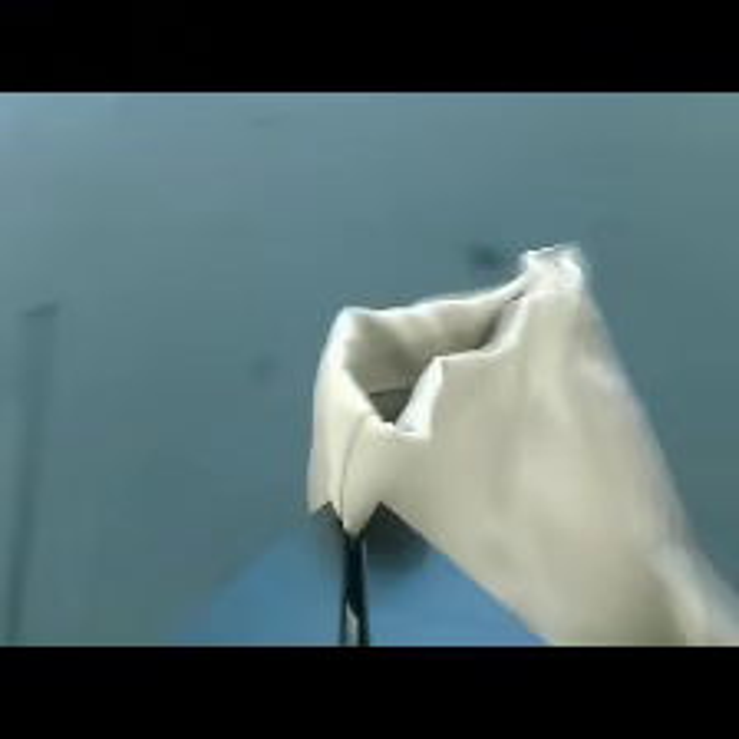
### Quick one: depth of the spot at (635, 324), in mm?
approx. 371 millimetres

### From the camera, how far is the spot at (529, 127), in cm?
approx. 41 centimetres

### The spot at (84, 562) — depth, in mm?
approx. 396 millimetres

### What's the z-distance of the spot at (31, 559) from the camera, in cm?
approx. 41 centimetres

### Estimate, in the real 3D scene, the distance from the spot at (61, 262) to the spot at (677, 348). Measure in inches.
approx. 13 inches

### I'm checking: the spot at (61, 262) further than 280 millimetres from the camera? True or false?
true

